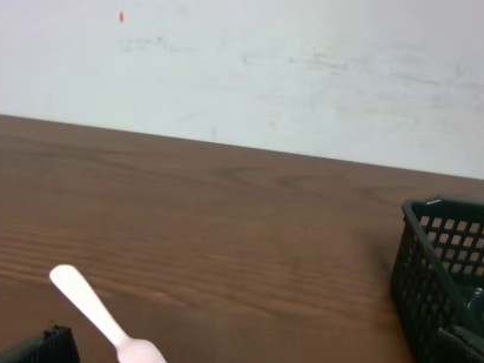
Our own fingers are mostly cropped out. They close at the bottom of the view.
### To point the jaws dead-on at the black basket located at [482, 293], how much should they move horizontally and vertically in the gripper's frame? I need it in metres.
0.228 metres right, then 0.162 metres down

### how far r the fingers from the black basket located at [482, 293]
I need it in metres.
0.360 metres

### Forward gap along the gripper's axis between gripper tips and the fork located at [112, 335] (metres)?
0.142 metres

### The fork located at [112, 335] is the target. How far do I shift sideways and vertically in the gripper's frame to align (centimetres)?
10.2 centimetres left, then 13.5 centimetres down

